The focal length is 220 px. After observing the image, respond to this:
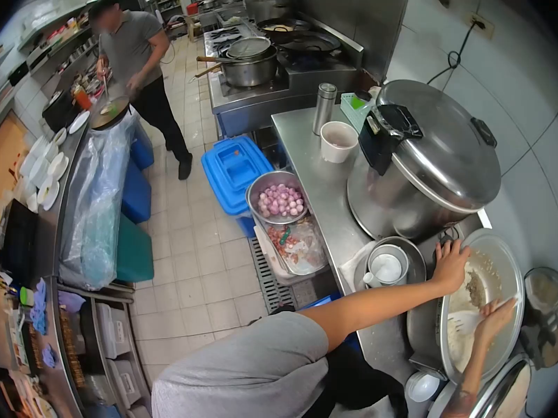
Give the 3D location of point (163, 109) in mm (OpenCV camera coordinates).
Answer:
(-960, -850, 1480)

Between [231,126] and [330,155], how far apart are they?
2.355 ft

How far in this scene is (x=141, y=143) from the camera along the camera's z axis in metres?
1.882

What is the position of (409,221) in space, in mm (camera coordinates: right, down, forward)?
(353, 29, 505)

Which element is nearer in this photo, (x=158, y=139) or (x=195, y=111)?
(x=158, y=139)

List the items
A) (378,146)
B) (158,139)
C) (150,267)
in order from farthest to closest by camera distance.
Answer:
(158,139) → (150,267) → (378,146)

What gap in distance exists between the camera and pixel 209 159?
1159 mm

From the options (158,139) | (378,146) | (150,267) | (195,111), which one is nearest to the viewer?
(378,146)

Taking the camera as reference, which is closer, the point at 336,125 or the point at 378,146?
the point at 378,146

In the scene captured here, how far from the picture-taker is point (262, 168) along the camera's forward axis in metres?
1.115

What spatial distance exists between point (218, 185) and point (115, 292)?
1177 millimetres

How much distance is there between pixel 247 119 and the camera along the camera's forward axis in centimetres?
126.5

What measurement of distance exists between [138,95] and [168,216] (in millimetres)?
1025

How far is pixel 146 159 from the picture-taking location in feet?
5.978

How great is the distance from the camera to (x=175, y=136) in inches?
63.76

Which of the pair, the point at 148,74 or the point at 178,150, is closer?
the point at 148,74

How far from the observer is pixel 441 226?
436 mm

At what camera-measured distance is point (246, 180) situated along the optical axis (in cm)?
102.7

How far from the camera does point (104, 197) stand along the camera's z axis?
101.8 cm

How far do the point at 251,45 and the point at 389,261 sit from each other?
4.276ft

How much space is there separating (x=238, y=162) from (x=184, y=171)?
3.024 ft

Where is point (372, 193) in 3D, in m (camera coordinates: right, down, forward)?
(0.278, -0.048, 0.595)

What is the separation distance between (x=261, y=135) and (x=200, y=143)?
87.4 centimetres
